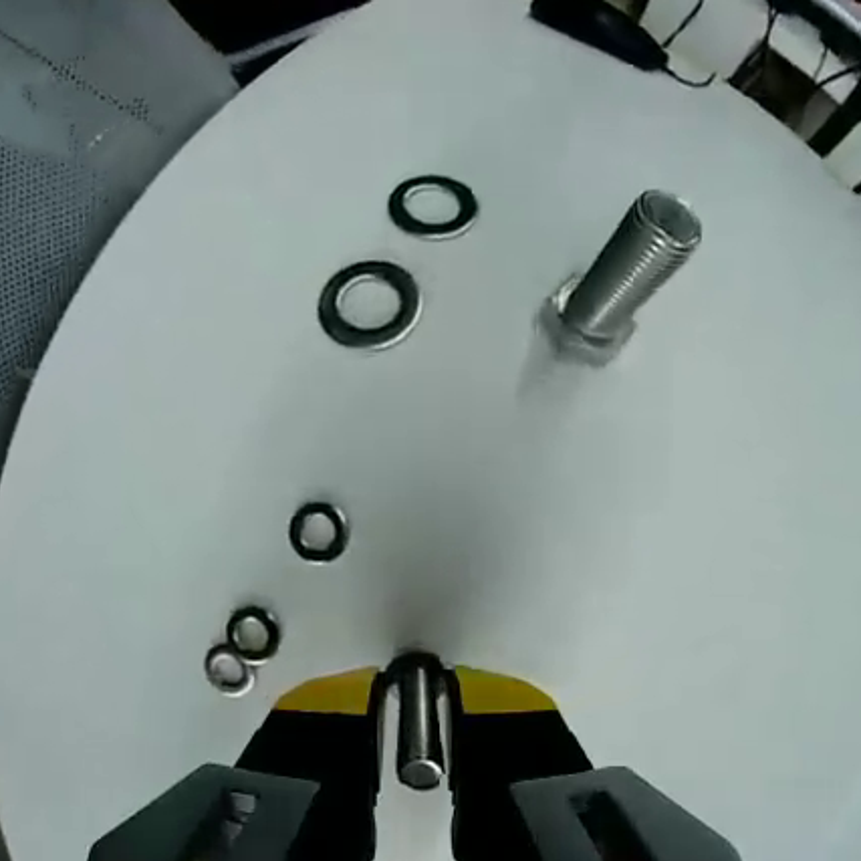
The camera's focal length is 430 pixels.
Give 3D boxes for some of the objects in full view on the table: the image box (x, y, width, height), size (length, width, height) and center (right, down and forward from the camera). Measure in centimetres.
1. large silver bolt: [540, 190, 162, 175]; [2.7, 2.4, 6.8]; [5.3, -4.2, 11.3] cm

